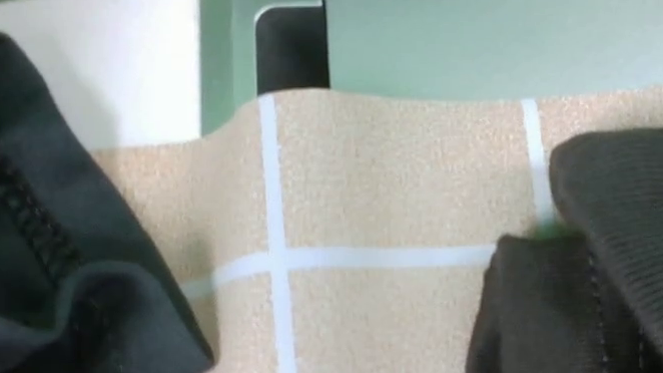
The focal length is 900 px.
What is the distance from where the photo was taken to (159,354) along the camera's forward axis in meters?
0.139

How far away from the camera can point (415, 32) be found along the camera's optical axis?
0.163 meters

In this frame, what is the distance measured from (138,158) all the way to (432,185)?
0.167ft

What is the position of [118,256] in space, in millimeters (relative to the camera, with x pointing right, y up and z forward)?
(-35, -12, 151)

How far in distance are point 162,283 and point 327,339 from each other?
0.028 m

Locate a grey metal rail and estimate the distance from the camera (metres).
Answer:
(655, 15), 0.164 metres

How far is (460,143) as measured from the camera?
15.6 centimetres

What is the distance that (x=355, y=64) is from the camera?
16.1 cm

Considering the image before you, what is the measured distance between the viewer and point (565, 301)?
0.133 metres

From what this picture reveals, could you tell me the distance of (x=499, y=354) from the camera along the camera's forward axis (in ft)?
0.461

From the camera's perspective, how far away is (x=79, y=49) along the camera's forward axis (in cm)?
16.7

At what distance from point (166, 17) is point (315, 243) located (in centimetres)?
5.0

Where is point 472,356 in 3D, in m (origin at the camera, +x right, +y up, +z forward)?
(0.023, -0.027, 0.143)

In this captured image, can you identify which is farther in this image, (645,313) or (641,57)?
(641,57)

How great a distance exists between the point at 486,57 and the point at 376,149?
27mm

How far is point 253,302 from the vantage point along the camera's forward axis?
0.480ft
